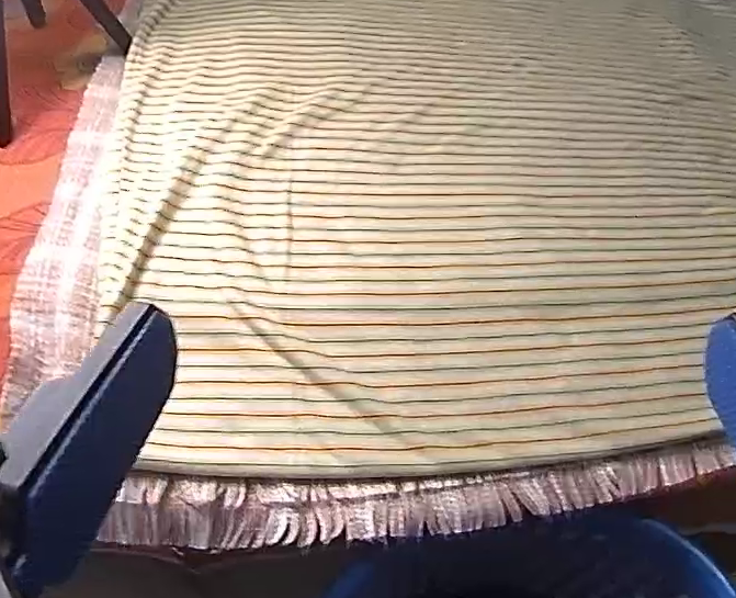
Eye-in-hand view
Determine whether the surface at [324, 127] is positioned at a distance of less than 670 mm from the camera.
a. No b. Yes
b
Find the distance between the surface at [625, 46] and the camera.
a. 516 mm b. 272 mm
a
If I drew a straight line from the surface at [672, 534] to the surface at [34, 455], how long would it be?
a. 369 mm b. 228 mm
a
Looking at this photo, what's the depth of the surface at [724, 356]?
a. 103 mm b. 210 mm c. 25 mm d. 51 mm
a
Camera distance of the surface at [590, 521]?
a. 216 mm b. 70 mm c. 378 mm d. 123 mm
c
